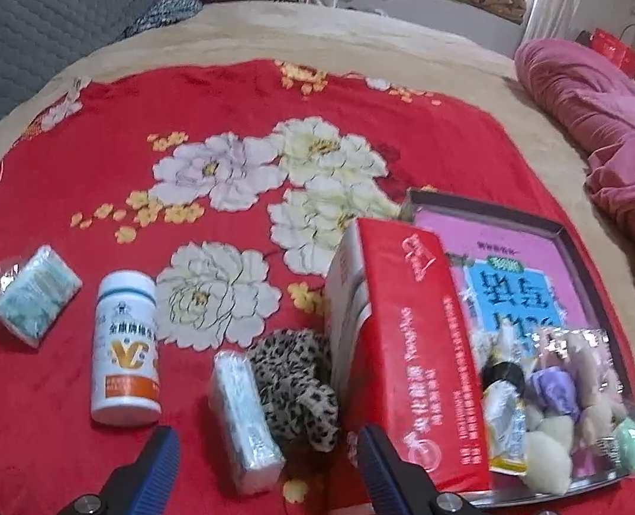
Question: How far off is the leopard scrunchie at [295, 382] from whoever took this picture? Use inches.
Answer: 7.8 inches

Question: Ranking the white bottle at [125, 347] and the small tissue pack at [246, 422] by distance from the camera, which comes out farther?
Answer: the white bottle

Question: Please give distance of the red tissue box at [405, 356] from the white bottle at [125, 347]. Use inches.
Answer: 6.8 inches

Question: Depth to the red tissue box at [405, 356], please. Use inches.
Answer: 7.0 inches

Question: How far from the camera would you say the point at [154, 228] is? Use inches.
Answer: 13.2 inches

Question: Less than 8 inches between the lens and the red floral blanket at [85, 184]? Return a boolean.
Answer: false

Question: How far back from the lens is the point at [99, 279]? Use inches.
Answer: 11.1 inches

Question: How far apart are the red floral blanket at [85, 184] and the small tissue pack at [246, 422] in real space, point to point? Use inches.
Answer: 14.6 inches

